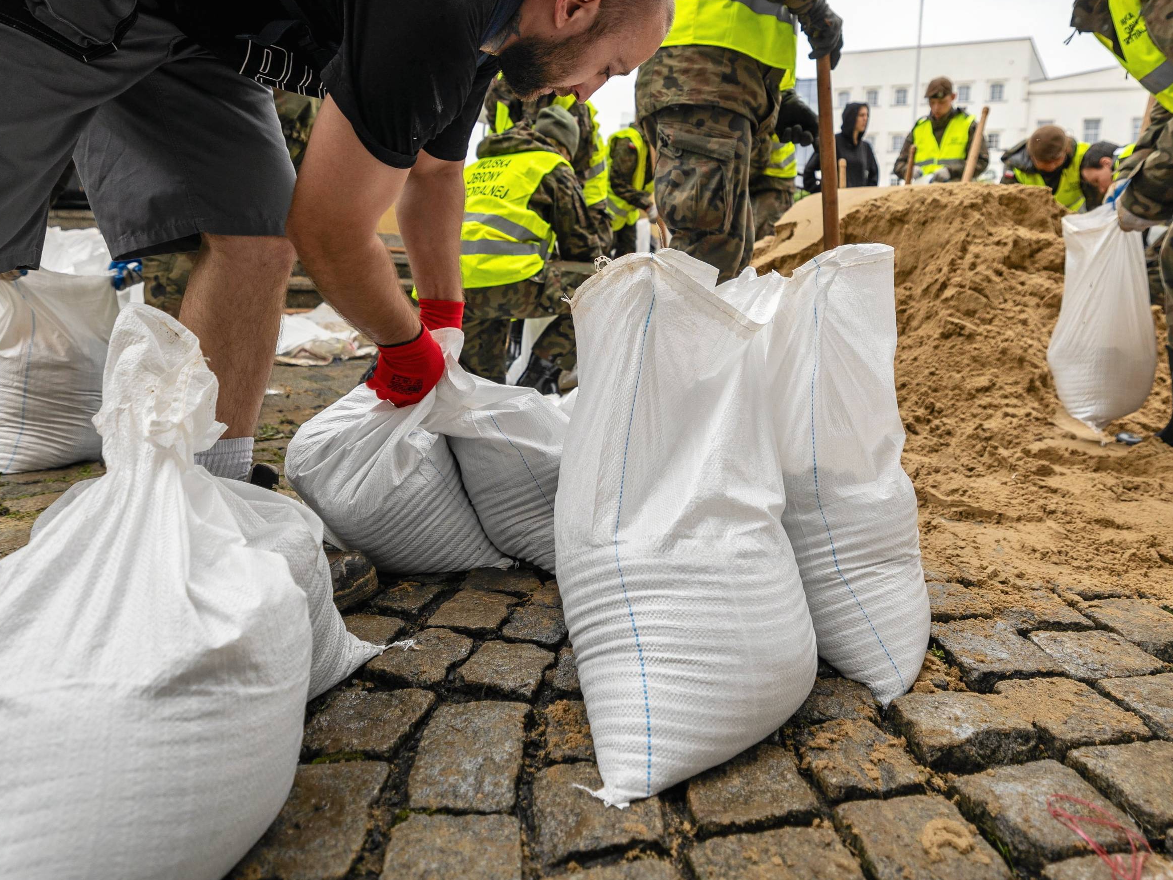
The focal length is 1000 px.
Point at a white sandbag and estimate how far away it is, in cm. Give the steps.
Position in the image: (674, 532)
Endpoints: (659, 254), (689, 775)
Size in the image = √((689 − 659)² + (775 − 254)²) = 522 px
Actual size ≈ 57.4 cm
Distance from the camera = focal length × actual size ÷ size in the image = 1000 × 57.4 ÷ 522 = 110.0 cm
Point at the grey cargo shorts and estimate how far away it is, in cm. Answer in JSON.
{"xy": [20, 81], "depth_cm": 103.2}
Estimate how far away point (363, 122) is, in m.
1.094
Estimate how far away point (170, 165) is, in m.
1.367
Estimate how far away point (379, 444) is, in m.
1.409
